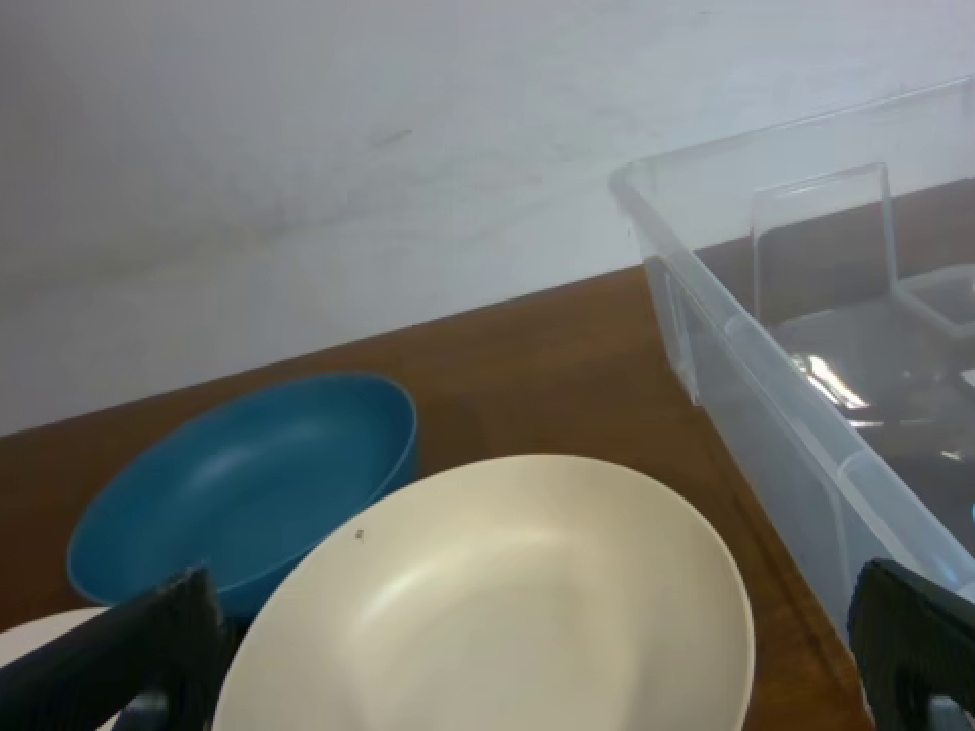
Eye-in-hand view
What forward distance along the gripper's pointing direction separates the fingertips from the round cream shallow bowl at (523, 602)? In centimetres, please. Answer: Roughly 16.1cm ahead of the tips.
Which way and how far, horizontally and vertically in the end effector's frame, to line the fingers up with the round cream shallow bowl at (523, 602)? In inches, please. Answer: You'd move 0.4in left and 6.5in down.
